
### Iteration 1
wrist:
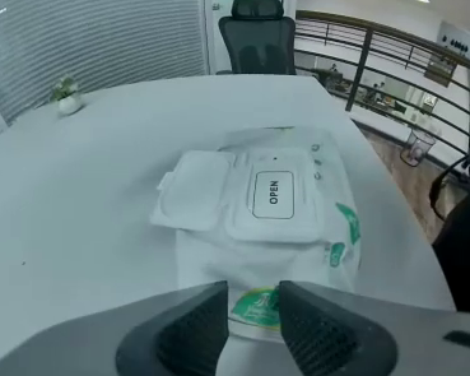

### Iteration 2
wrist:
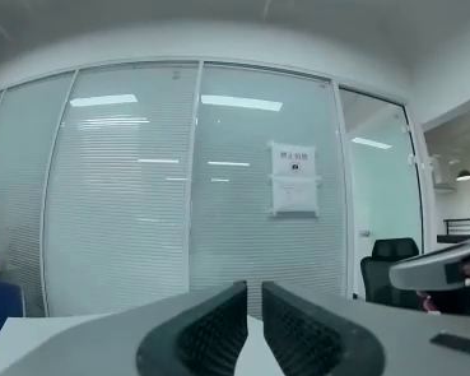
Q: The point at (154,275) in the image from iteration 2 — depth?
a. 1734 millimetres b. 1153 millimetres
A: b
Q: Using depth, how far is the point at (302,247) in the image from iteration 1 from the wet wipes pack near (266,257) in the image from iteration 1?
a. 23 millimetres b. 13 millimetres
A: a
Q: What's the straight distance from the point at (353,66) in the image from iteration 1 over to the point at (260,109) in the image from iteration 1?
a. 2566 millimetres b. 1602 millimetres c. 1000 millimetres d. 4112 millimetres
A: a
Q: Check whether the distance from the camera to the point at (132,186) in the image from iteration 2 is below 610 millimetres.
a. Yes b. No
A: b
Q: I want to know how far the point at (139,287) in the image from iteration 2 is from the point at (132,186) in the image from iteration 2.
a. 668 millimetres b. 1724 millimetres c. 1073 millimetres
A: a
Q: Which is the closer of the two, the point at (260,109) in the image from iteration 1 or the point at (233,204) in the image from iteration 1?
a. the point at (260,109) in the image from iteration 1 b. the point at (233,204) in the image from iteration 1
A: b
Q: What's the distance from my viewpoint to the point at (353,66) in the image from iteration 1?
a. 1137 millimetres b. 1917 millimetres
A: b
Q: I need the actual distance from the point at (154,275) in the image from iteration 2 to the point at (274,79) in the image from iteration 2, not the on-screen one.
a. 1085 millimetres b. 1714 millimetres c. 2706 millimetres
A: b
